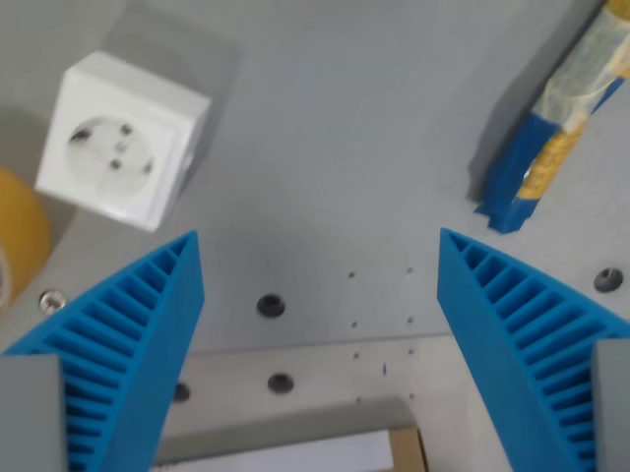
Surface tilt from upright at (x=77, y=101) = 86 deg
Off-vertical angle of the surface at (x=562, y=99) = 23 deg
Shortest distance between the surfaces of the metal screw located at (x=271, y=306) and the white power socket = 0.090 metres
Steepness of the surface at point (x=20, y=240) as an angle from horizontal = 88 deg
